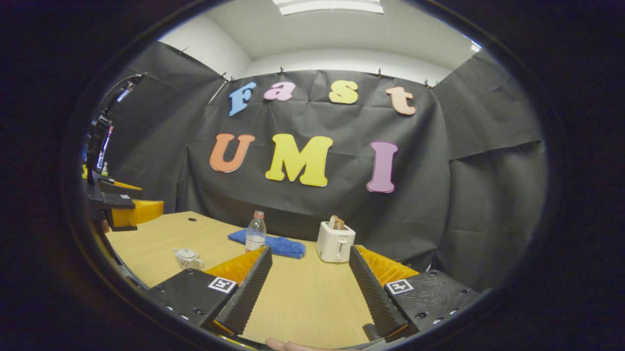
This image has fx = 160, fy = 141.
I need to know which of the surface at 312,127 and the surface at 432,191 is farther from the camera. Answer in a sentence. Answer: Of the surface at 312,127 and the surface at 432,191, the one farther from the camera is the surface at 312,127.
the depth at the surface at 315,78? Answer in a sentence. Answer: Along the camera's viewing axis, the surface at 315,78 is 96.3 centimetres out.
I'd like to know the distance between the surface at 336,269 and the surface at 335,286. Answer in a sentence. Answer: The direct distance between the surface at 336,269 and the surface at 335,286 works out to 13.3 centimetres.
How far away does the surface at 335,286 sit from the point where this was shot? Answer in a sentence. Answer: The camera sees the surface at 335,286 at a depth of 39.0 centimetres.
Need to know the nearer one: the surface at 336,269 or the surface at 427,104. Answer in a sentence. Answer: From the camera's viewpoint, the closer of the surface at 336,269 and the surface at 427,104 is the surface at 336,269.
